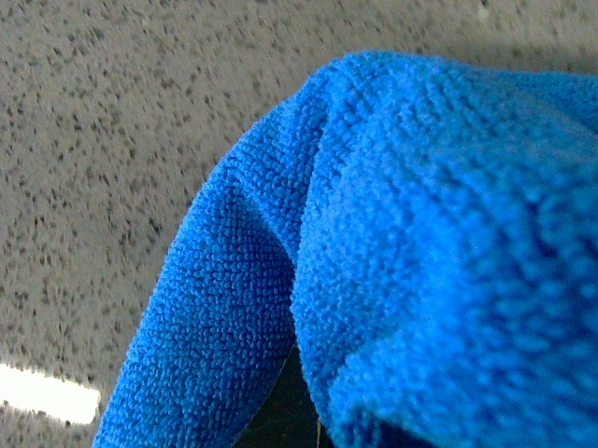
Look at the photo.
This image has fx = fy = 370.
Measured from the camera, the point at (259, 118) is 110 mm away.
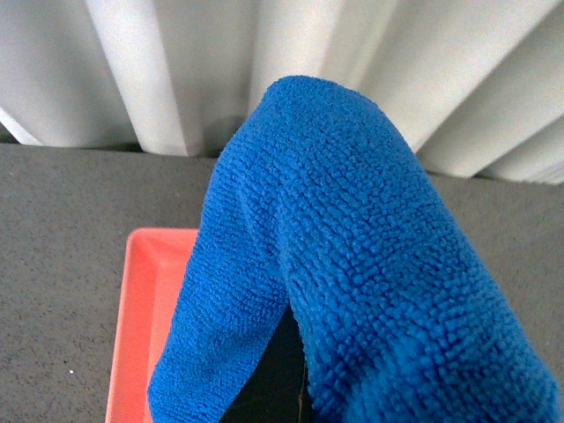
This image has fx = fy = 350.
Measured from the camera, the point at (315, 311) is 67 mm away.
